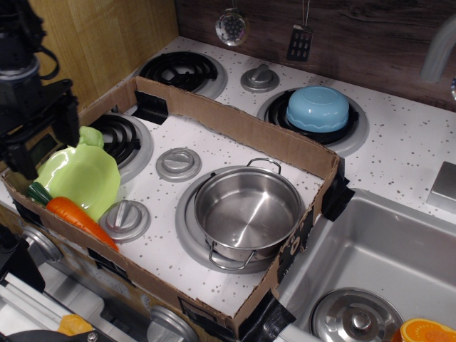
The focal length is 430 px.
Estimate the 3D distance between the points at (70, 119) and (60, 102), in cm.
1.8
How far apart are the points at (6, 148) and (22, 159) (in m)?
0.018
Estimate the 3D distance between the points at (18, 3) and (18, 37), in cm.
2.9
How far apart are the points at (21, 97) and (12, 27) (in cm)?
5.8
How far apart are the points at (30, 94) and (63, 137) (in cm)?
8.3
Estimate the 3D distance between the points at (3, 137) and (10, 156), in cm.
1.8
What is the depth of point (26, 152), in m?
0.392
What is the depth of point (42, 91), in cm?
38.4
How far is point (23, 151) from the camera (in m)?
0.388
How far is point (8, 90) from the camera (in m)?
0.362
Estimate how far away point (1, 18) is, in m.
0.343
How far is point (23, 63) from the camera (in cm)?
34.8
